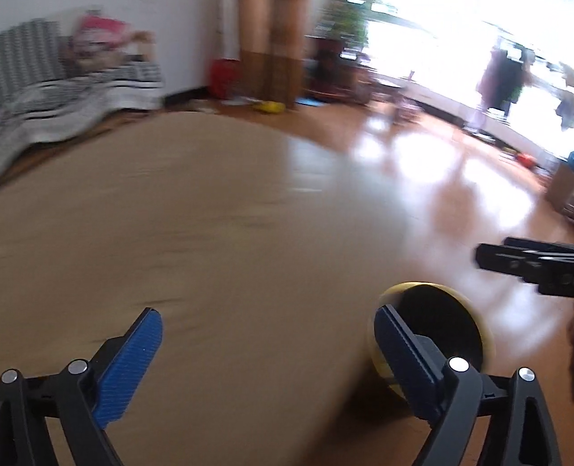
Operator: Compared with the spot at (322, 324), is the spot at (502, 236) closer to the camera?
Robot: No
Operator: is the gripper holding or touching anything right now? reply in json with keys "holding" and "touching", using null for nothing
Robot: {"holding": null, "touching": null}
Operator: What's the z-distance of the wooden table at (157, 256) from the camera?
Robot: 8.6 in
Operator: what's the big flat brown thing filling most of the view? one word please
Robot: table
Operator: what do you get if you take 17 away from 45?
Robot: 45 minus 17 is 28.
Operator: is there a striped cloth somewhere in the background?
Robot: yes, there's a striped cloth in the background.
